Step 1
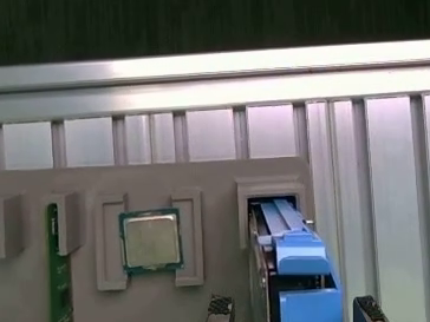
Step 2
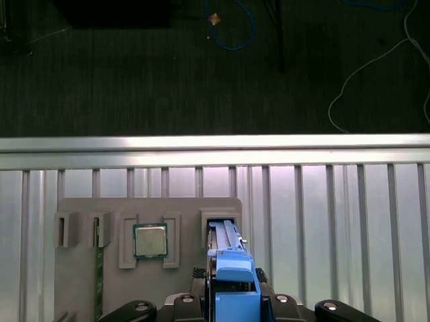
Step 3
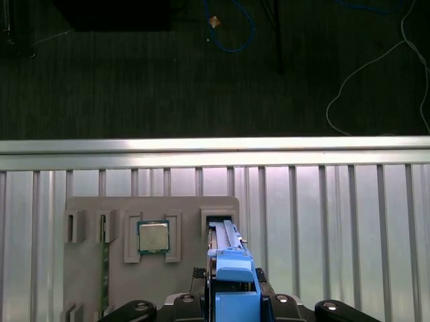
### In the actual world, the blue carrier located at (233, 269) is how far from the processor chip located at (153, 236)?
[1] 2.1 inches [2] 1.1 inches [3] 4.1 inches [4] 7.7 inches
4

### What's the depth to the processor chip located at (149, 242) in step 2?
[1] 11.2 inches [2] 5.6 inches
1

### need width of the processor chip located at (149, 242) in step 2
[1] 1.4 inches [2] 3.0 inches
1

